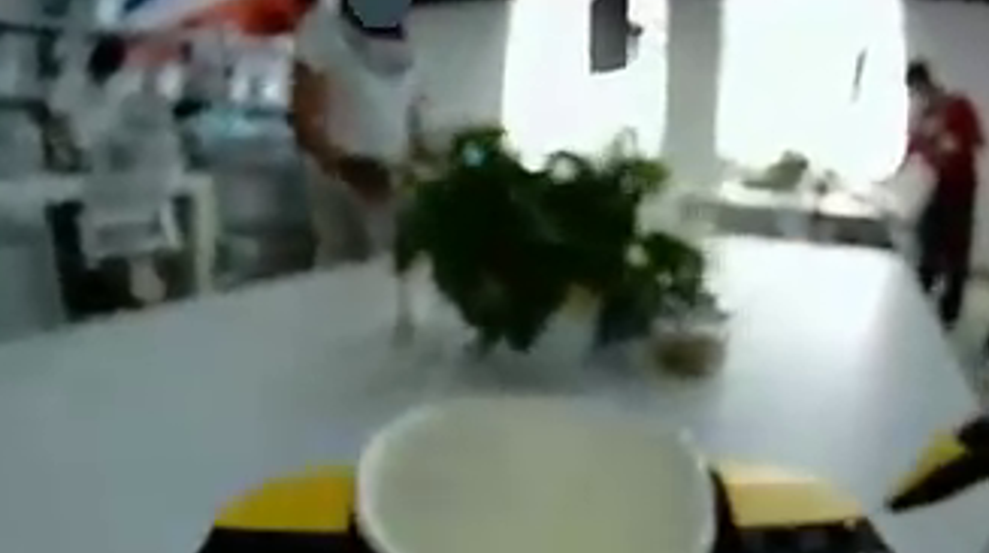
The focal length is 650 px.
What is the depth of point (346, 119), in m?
1.460
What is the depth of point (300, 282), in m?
1.160
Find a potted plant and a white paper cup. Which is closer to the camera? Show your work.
Potted plant: pixel (527, 243), depth ≈ 70.4 cm
White paper cup: pixel (539, 527), depth ≈ 10.5 cm
Compare the depths: 10.5 < 70.4
Answer: white paper cup
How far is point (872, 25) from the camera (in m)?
4.476
